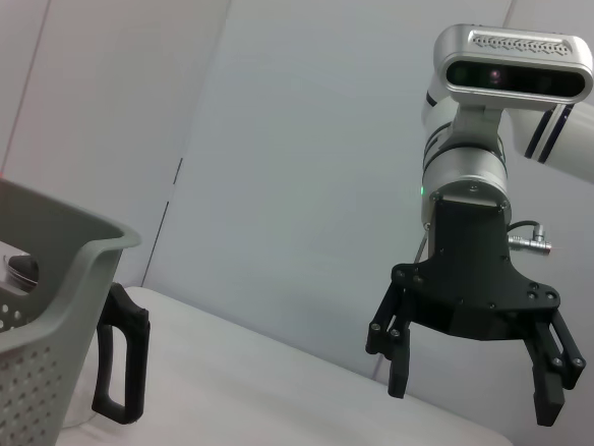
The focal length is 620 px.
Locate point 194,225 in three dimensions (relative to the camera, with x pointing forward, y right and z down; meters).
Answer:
(0.970, -0.161, 0.004)

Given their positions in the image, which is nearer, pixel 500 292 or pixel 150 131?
pixel 500 292

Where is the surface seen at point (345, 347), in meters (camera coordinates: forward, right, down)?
(0.921, 0.072, 0.186)

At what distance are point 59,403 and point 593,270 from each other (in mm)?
734

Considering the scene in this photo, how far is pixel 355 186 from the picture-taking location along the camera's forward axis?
0.908 m

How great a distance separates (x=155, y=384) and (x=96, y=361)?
64 millimetres

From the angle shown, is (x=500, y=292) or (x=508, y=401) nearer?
(x=500, y=292)

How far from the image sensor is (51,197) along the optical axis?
0.374 m

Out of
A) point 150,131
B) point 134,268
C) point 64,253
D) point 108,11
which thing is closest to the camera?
point 64,253

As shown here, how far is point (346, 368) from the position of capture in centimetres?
92.2

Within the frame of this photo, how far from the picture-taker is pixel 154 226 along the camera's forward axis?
0.958 meters

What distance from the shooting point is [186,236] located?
0.974 meters

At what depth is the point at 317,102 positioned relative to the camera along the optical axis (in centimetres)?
91.7

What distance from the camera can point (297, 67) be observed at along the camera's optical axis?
0.922 metres

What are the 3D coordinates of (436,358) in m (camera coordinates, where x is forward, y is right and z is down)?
(0.891, 0.200, 0.195)

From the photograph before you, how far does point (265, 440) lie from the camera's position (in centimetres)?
59.9

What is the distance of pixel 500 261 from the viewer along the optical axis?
40.7 cm

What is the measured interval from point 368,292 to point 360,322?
0.046 metres

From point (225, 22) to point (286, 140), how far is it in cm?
20.1

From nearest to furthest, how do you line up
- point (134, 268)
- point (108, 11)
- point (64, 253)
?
point (64, 253)
point (108, 11)
point (134, 268)

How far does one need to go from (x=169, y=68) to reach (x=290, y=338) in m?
0.429

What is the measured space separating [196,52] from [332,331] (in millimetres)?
453

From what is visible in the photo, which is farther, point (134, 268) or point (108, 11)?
point (134, 268)
